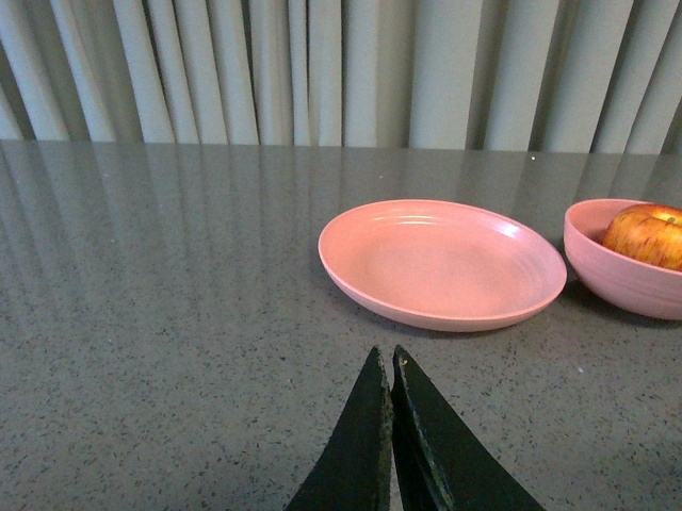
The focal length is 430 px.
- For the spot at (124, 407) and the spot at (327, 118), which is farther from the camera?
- the spot at (327, 118)
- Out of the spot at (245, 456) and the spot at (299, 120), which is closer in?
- the spot at (245, 456)
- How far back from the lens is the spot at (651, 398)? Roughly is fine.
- about 25 cm
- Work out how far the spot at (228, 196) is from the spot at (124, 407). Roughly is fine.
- about 32 cm
